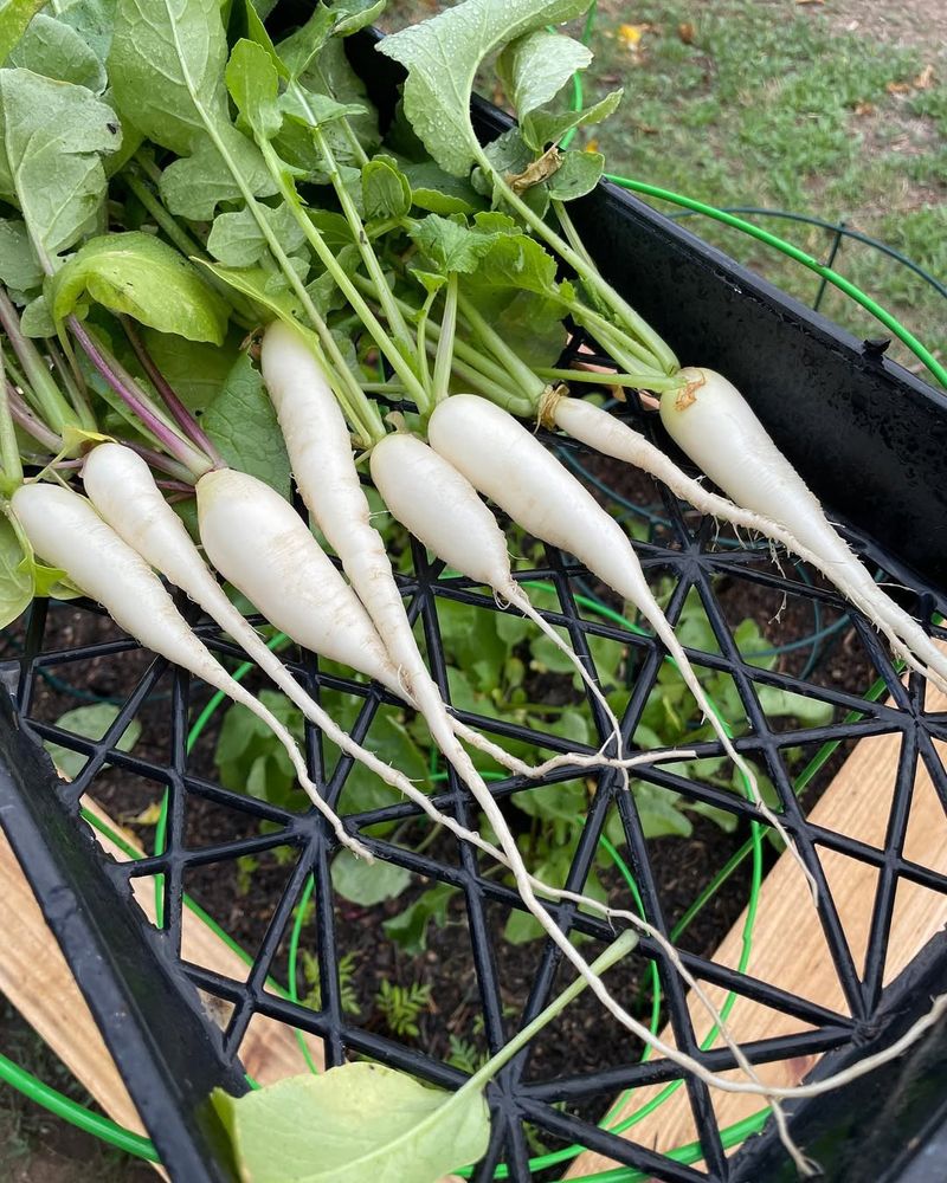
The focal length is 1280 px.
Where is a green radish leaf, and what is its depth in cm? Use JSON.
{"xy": [142, 285], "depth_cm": 39.8}
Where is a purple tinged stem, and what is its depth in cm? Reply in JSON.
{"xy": [137, 401], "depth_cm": 43.3}
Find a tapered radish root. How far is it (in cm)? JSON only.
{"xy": [380, 589], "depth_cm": 42.3}
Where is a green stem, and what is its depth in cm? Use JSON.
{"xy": [337, 367], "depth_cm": 44.4}
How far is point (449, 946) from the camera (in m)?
0.564
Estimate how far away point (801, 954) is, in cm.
45.2
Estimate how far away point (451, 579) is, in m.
0.458
